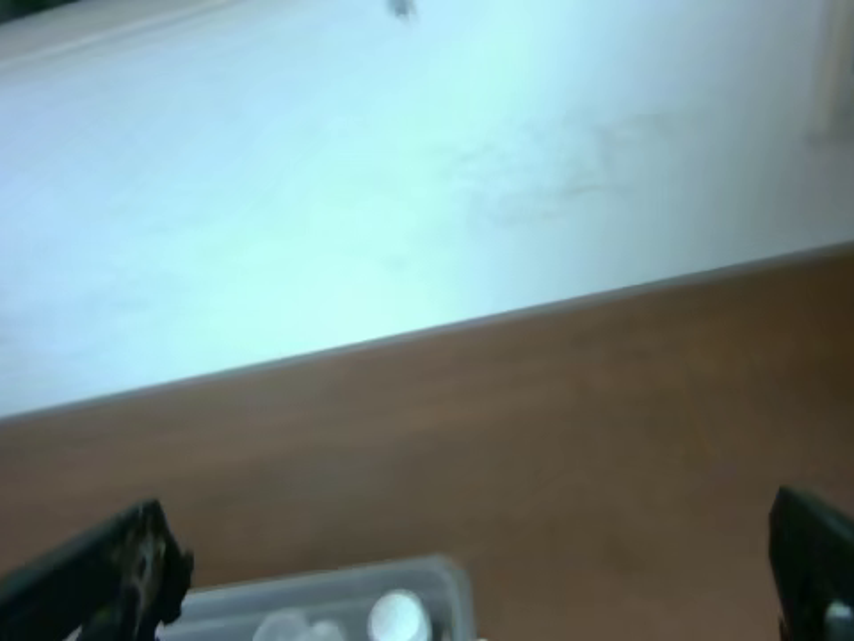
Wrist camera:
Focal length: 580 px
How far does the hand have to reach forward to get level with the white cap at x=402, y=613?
0.140m
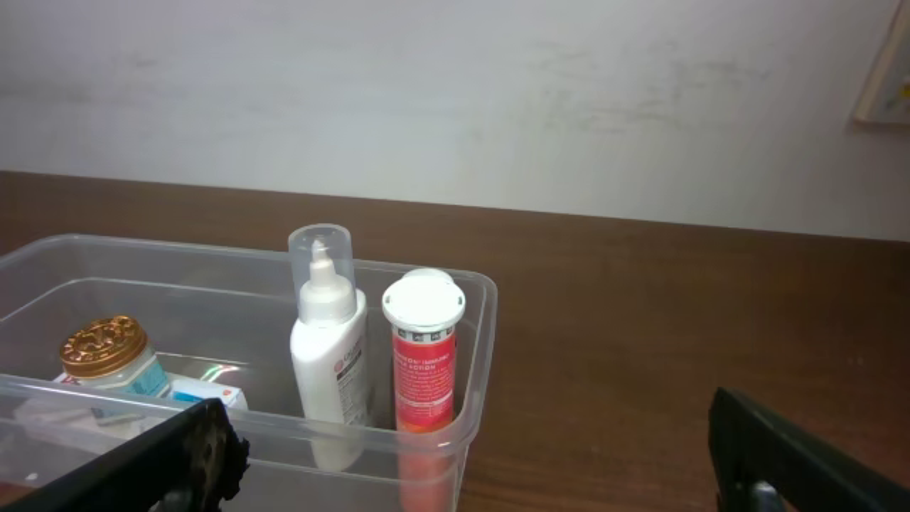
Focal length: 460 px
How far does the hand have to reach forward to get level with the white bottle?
0.128m
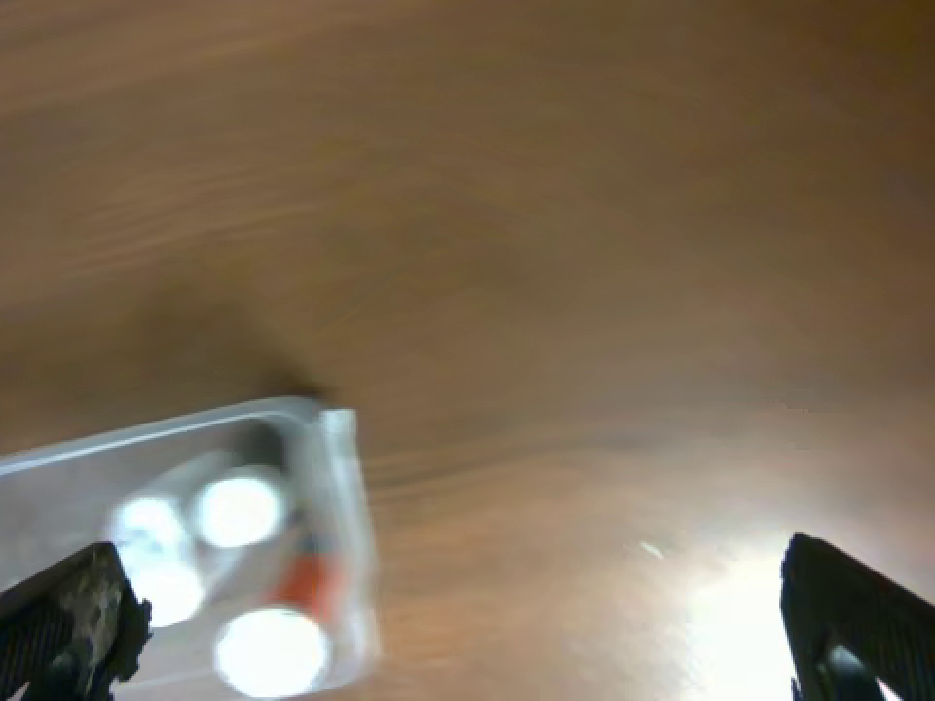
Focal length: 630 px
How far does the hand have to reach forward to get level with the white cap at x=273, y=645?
0.096m
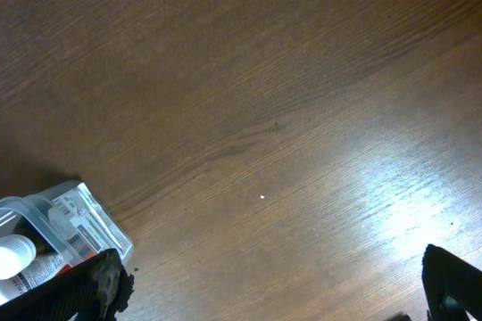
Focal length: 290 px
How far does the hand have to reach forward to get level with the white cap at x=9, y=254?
0.098m
